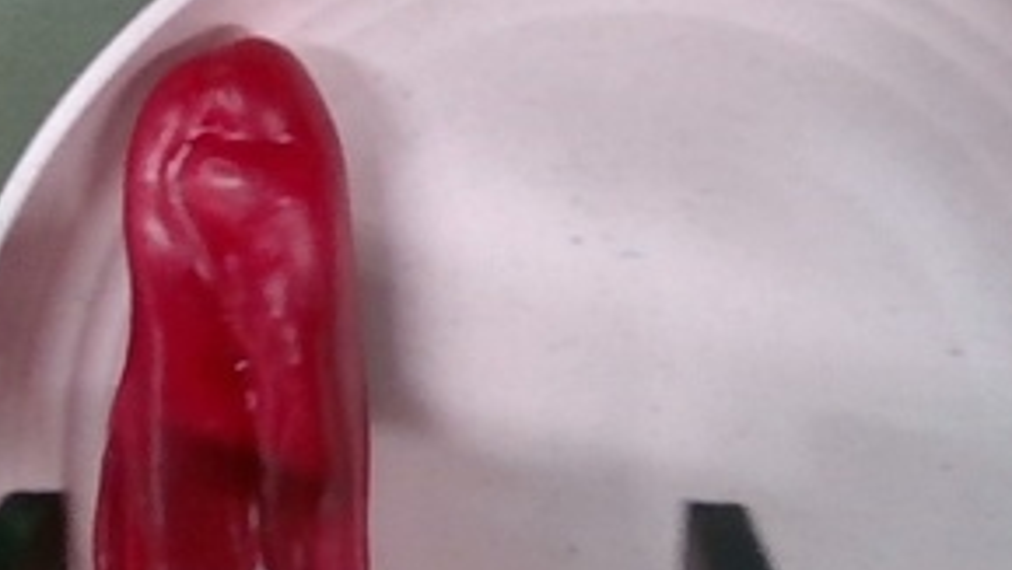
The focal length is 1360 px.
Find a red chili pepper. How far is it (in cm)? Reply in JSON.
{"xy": [232, 480], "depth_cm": 17.5}
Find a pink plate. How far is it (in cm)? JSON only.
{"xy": [793, 190], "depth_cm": 20.1}
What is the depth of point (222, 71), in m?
0.18
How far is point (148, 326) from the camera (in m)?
0.18
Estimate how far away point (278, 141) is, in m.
0.18
